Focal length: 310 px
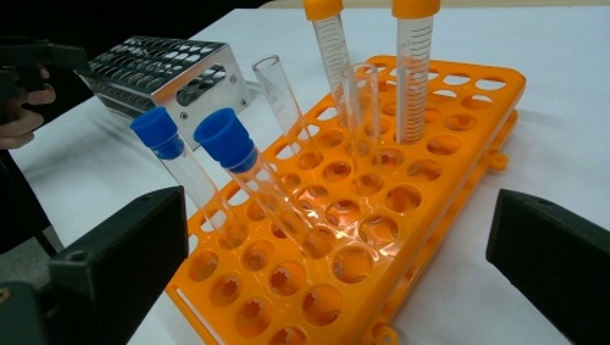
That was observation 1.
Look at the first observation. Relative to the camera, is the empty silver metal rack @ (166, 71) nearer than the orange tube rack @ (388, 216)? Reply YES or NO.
NO
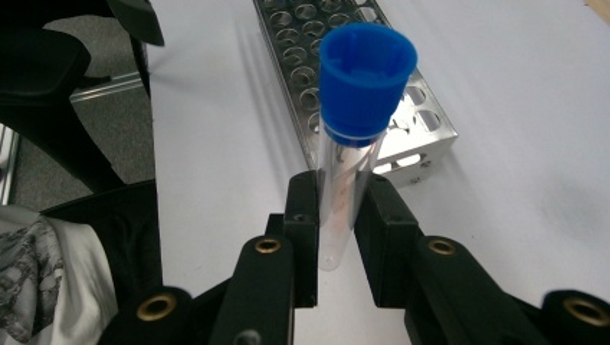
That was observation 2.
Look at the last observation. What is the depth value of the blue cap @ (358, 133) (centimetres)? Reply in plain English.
About 5.8 cm.
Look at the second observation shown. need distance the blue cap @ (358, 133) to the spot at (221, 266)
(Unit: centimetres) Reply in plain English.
Estimated: 23.6 cm.
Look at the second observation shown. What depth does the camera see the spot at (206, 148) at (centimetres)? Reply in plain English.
The spot at (206, 148) sits about 31.2 cm away.
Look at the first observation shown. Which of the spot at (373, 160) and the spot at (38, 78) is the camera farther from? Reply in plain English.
Probably the spot at (38, 78).
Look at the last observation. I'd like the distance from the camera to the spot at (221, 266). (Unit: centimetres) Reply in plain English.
It's roughly 26.2 cm from the lens.
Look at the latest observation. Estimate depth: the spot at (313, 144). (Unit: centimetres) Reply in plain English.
That's 21.9 cm.
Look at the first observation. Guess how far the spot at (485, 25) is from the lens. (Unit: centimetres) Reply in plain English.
35.2 cm, roughly.
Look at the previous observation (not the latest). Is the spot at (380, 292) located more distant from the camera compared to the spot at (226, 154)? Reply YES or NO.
YES
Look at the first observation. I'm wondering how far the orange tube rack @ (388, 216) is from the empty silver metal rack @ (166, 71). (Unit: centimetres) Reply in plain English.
Straight line: 28.3 cm.
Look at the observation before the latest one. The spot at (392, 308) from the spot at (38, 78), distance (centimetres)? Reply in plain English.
My estimate is 43.0 cm.
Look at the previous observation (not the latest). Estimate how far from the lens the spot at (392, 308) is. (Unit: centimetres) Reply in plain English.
Depth: 15.0 cm.
